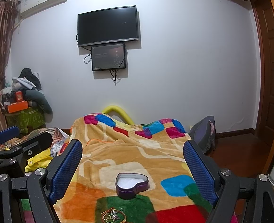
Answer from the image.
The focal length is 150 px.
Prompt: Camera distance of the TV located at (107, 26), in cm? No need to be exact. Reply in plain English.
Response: The TV located at (107, 26) lies at roughly 144 centimeters from the camera.

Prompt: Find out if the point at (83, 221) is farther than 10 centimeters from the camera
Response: Yes

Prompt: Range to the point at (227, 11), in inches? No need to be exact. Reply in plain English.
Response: The estimated depth of the point at (227, 11) from the camera is 53 inches.

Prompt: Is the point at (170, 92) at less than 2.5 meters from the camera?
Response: Yes

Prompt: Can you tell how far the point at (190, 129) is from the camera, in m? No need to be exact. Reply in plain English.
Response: Looking through the camera, the point at (190, 129) is about 1.72 meters away.

